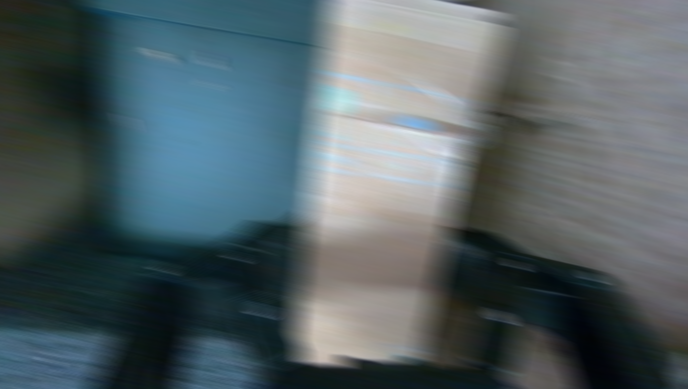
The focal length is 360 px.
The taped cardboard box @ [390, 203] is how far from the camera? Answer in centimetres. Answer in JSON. {"estimate_cm": 13}
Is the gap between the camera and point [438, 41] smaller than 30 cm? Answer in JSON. {"estimate": true}
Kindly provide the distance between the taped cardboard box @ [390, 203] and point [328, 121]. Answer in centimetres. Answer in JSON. {"estimate_cm": 4}
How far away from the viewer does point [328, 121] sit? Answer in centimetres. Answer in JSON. {"estimate_cm": 12}
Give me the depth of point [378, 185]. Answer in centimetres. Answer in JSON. {"estimate_cm": 13}
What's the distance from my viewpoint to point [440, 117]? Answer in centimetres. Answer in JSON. {"estimate_cm": 12}
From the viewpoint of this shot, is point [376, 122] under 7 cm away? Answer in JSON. {"estimate": false}
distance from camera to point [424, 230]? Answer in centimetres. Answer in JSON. {"estimate_cm": 13}
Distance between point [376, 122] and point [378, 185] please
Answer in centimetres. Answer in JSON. {"estimate_cm": 2}
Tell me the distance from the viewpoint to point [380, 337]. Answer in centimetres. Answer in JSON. {"estimate_cm": 14}
